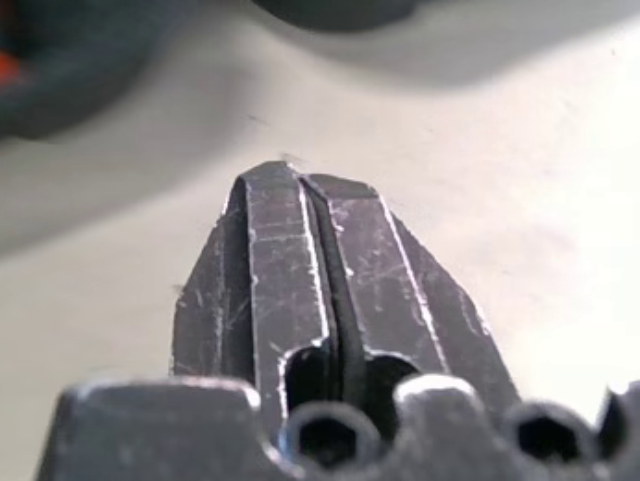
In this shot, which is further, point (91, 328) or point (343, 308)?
point (91, 328)

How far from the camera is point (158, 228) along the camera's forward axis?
0.464 feet

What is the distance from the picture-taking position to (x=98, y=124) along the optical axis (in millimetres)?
143

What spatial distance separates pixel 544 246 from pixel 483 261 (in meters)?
0.014

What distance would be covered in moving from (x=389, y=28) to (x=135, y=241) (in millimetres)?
71

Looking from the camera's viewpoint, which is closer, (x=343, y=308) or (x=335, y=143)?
(x=343, y=308)

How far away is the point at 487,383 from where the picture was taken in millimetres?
65

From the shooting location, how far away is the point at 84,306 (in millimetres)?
136

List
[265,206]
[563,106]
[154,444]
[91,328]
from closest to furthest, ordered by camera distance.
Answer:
1. [154,444]
2. [265,206]
3. [91,328]
4. [563,106]

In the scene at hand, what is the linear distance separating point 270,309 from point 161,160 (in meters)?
0.085

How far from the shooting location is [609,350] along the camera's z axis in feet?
0.507

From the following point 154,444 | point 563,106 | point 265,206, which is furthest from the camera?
point 563,106

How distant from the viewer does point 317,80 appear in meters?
0.157

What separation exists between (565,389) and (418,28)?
0.082 meters

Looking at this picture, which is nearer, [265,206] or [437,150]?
[265,206]

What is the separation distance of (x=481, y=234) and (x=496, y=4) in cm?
5.6

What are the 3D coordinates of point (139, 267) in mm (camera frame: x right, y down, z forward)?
(-35, 5, 139)

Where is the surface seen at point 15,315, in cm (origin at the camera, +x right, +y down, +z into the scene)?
(-5.7, 1.4, 13.3)

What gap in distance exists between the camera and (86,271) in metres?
0.137

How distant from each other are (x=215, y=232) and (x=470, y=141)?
0.096 metres

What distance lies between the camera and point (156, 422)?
54 millimetres

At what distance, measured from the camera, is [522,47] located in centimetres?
17.0

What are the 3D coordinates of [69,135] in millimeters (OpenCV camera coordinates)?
(-50, -21, 141)
